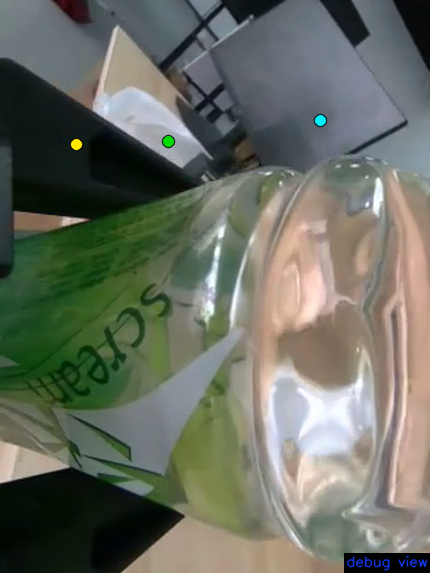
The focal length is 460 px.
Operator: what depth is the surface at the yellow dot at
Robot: 79 mm.
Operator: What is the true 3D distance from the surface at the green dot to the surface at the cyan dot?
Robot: They're about 425 mm apart.
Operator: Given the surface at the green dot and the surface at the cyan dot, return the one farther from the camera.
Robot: The more distant is the surface at the cyan dot.
